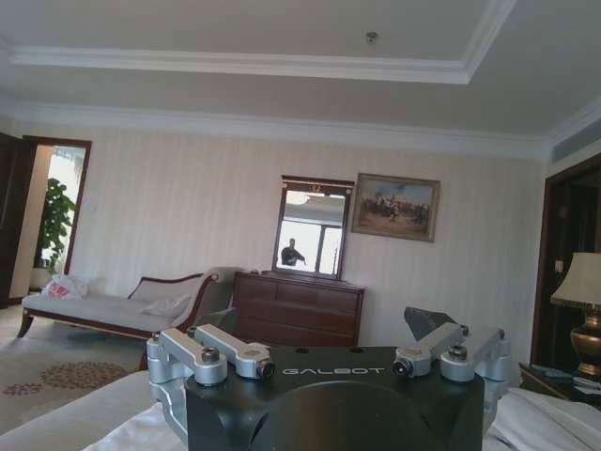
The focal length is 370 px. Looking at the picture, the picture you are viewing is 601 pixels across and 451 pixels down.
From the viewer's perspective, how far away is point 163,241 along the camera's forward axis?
3979 millimetres

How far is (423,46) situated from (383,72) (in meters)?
0.344

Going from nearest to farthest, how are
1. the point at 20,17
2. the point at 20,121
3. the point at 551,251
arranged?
1. the point at 20,17
2. the point at 551,251
3. the point at 20,121

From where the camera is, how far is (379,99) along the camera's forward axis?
10.249 ft

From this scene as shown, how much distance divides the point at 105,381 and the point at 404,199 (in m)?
2.955

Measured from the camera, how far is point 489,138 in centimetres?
355.1

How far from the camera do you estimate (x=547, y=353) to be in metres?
3.164

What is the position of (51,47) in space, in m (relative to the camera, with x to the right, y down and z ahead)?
(-2.169, -1.578, 3.180)

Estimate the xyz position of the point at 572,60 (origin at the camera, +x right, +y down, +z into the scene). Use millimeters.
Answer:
(1685, -1054, 2289)

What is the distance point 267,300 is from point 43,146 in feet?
11.488

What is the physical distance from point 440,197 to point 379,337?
4.833 feet

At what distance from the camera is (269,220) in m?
3.823

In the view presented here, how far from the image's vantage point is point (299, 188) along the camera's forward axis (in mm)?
3774

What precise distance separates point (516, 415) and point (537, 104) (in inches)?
101.32

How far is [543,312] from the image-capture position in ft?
10.514

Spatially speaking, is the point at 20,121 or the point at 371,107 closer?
the point at 371,107

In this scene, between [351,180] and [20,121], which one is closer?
[351,180]

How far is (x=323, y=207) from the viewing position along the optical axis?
371.8 centimetres

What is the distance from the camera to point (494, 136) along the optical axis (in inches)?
139.05

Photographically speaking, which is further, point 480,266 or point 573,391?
point 480,266

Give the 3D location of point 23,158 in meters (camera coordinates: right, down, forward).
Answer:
(-3.245, -0.832, 4.272)

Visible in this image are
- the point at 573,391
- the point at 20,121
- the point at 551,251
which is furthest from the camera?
the point at 20,121

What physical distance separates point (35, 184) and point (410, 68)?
4.458 metres
